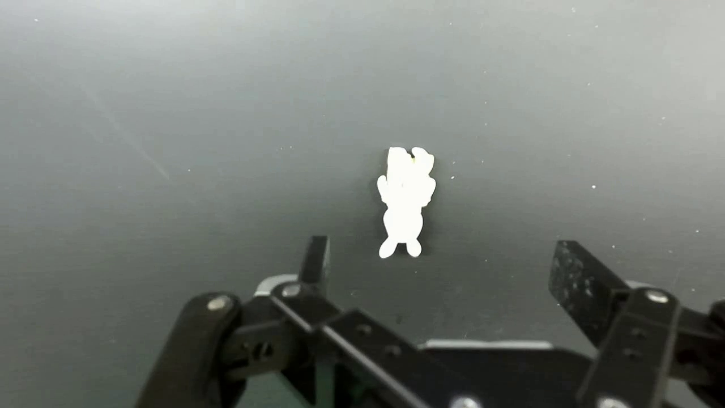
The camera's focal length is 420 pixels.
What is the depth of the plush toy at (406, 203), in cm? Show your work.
Real size ~ 9.8 cm
Edges: (405, 148), (408, 254)
Apparent size = sqrt((408 - 405)**2 + (254 - 148)**2) = 106 px
Depth = focal length * real size / apparent size = 420 * 9.8 / 106 = 38.8 cm
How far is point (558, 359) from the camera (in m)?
0.093
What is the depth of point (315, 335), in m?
0.094
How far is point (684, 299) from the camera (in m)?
0.384
